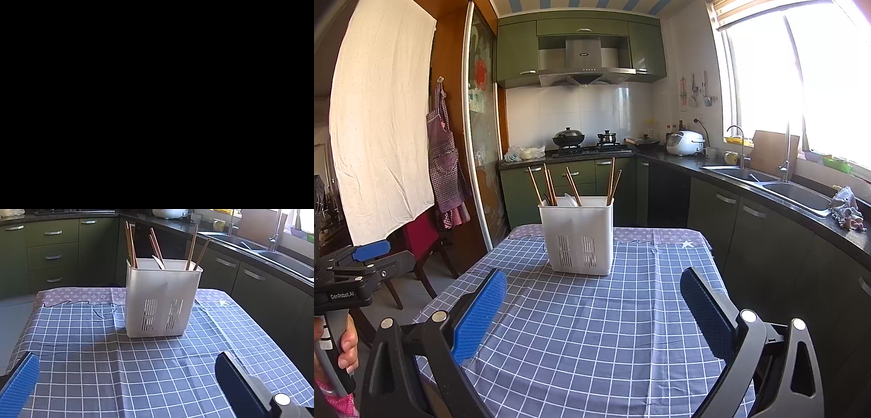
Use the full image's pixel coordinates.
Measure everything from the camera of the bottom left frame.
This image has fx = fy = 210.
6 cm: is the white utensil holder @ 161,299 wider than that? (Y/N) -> Y
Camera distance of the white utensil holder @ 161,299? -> 41.4 cm
